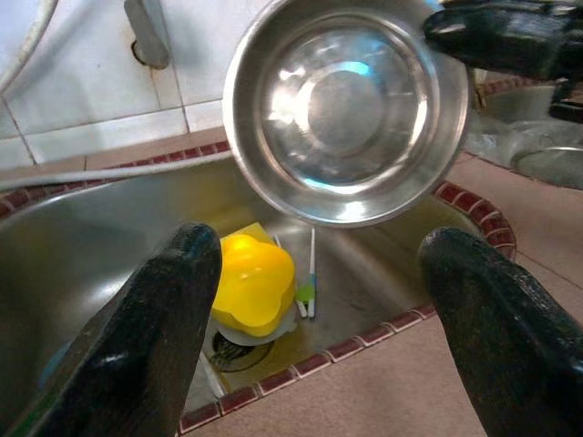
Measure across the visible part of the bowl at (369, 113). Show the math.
Physical size ≈ 14.0 cm
Endpoints: (223, 113), (467, 113)
Size in the image = 467 − 223 = 244 px
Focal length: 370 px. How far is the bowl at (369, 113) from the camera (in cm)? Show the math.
Distance from the camera = focal length × physical size / size in the image = 370 × 14.0 / 244 = 21.2 cm
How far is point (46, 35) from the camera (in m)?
0.400
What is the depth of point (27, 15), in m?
0.385
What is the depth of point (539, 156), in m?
0.640
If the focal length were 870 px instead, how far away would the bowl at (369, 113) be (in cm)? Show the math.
Distance from the camera = focal length × physical size / size in the image = 870 × 14.0 / 244 = 49.9 cm
